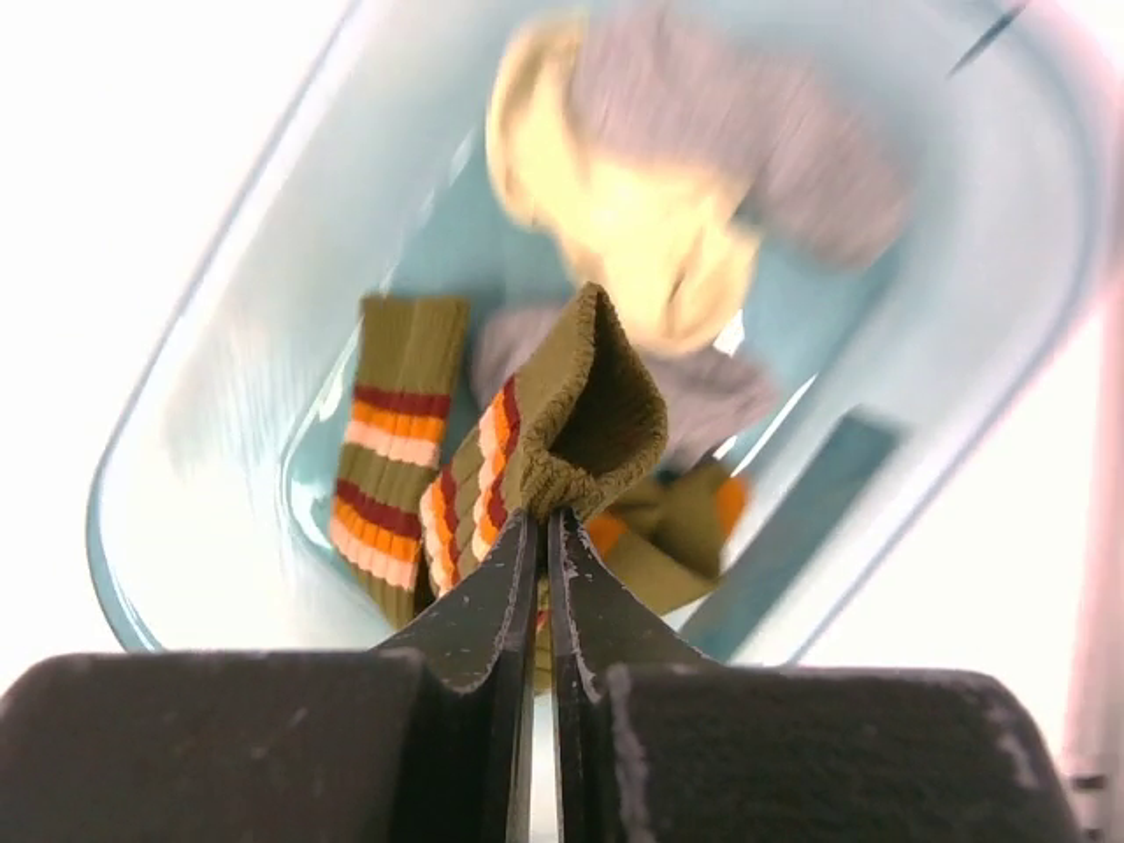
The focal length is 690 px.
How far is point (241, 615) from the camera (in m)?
0.357
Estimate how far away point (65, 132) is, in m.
0.321
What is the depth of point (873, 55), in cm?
26.2
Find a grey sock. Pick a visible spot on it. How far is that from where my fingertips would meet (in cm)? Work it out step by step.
Where the fingertips would meet: at (544, 520), depth ≈ 14.9 cm
Grey sock: at (661, 88), depth ≈ 27.0 cm
Ahead = object depth − fingertip depth = 27.0 − 14.9 = 12.1 cm
Right of the fingertips ≈ 4.3 cm
Down from the fingertips ≈ -15.4 cm
Straight-line distance = √(ahead² + right² + down²) = √(12.1² + 4.3² + (-15.4)²) = 20.1 cm
